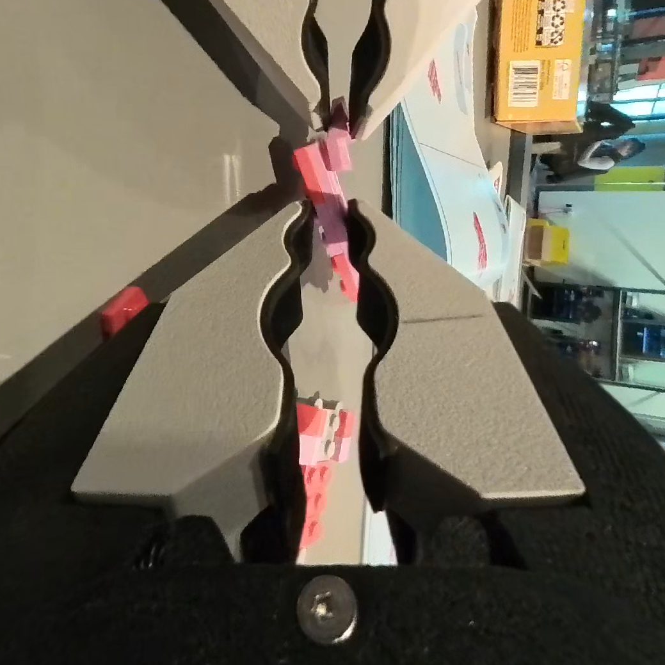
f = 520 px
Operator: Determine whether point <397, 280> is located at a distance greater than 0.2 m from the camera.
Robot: no
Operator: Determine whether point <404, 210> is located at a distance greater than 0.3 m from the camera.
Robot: no
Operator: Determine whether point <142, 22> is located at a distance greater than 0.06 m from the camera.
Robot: yes
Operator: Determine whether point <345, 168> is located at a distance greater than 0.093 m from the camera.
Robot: yes
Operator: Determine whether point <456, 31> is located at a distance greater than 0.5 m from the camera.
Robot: no
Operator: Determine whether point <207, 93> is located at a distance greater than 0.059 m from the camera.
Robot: yes
